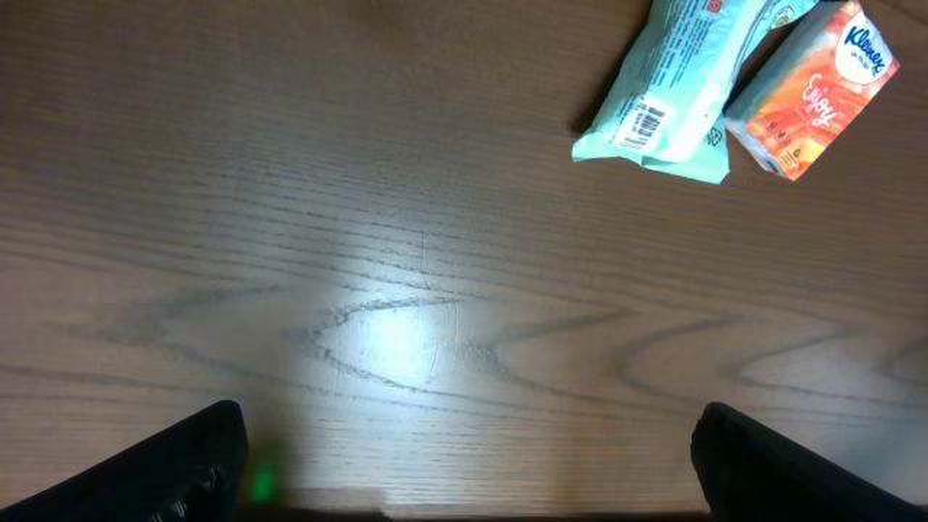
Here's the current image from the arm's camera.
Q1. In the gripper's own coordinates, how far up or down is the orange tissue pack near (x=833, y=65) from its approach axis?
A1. You'd move 2.3 inches up.

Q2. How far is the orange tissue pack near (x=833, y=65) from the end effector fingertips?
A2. That's about 10.0 inches.

